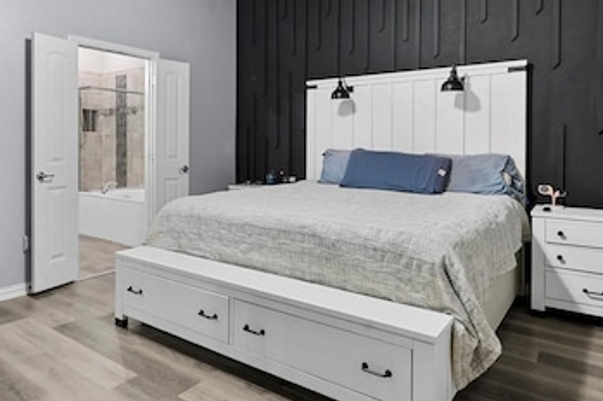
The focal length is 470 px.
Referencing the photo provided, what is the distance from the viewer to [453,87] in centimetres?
357

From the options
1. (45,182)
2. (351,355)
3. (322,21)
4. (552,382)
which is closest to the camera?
(351,355)

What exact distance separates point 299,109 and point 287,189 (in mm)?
1410

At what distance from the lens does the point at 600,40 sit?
10.7 ft

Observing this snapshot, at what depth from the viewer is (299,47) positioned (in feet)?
15.3

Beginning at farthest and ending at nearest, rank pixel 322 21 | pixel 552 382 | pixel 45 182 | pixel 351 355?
pixel 322 21 > pixel 45 182 > pixel 552 382 > pixel 351 355

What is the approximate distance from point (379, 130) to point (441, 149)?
566mm

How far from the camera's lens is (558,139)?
348 cm

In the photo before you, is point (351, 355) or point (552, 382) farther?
point (552, 382)

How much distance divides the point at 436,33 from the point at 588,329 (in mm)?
2356

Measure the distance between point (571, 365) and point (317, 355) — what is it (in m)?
1.37

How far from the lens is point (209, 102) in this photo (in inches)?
193

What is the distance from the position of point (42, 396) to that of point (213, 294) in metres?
0.84

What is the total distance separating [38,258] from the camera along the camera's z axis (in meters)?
3.33

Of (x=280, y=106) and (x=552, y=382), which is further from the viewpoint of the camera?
(x=280, y=106)

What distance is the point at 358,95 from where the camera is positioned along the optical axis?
4.25 m

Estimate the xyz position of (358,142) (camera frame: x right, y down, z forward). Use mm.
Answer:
(496, -540, 4271)

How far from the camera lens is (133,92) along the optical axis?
5.75m

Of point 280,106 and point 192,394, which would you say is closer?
point 192,394

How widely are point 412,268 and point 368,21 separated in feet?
9.64

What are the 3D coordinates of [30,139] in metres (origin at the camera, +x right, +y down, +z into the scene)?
(-1.98, -0.45, 3.26)

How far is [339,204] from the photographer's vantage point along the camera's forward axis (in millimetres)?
2802

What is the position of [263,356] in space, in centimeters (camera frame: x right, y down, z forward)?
(-18, 69, 221)
